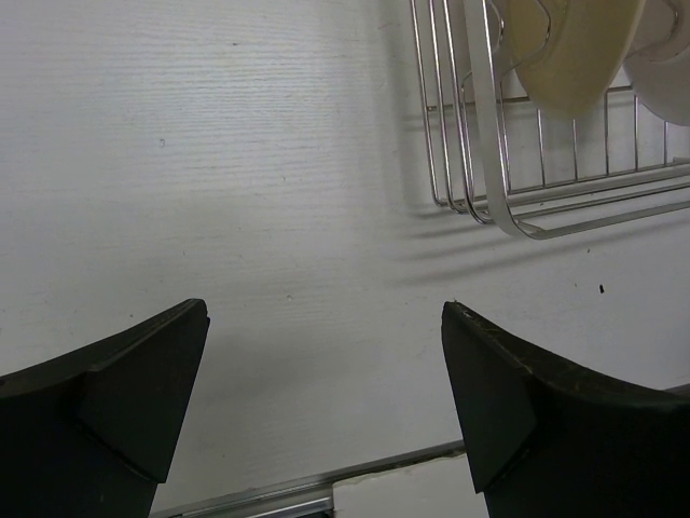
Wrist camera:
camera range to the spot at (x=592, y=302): 36.1 cm
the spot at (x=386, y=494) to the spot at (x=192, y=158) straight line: 27.7 cm
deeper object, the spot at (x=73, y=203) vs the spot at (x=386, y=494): the spot at (x=386, y=494)
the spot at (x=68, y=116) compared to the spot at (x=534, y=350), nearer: the spot at (x=534, y=350)
